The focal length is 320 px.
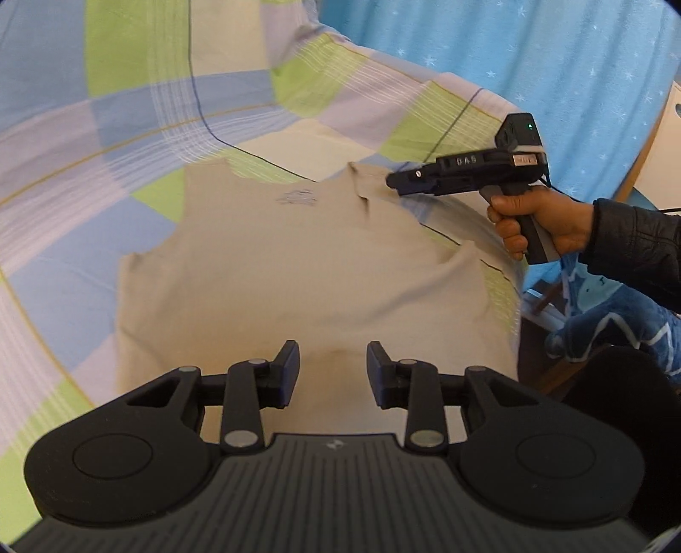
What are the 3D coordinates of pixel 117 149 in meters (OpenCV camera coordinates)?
(-0.264, -0.150, 0.298)

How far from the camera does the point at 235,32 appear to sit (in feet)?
1.30

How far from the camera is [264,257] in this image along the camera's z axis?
10.85 inches

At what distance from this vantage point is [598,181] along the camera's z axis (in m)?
0.58

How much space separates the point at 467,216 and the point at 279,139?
309mm

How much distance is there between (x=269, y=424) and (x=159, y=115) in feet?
1.32

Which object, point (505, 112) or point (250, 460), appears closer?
point (250, 460)

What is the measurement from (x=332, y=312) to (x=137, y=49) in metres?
0.40

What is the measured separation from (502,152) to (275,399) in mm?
338

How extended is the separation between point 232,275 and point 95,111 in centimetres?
27.0

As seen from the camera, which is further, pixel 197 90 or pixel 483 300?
pixel 197 90

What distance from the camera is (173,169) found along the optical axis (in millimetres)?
349

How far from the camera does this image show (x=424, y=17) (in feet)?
1.73

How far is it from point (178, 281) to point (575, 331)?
61.2 centimetres

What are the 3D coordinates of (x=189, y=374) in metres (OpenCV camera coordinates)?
(-0.045, 0.032, 0.088)

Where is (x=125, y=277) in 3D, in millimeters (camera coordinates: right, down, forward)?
(-171, 4, 219)

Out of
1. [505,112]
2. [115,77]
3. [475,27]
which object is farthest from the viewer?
[475,27]

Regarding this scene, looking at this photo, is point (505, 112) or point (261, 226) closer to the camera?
point (261, 226)

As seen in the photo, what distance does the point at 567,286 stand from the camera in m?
0.62

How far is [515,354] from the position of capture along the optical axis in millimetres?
278

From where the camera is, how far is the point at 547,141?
57.4 centimetres

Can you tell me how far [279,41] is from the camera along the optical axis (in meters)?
0.48

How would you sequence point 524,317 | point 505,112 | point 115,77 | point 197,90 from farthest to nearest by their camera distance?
point 524,317 > point 505,112 > point 197,90 > point 115,77
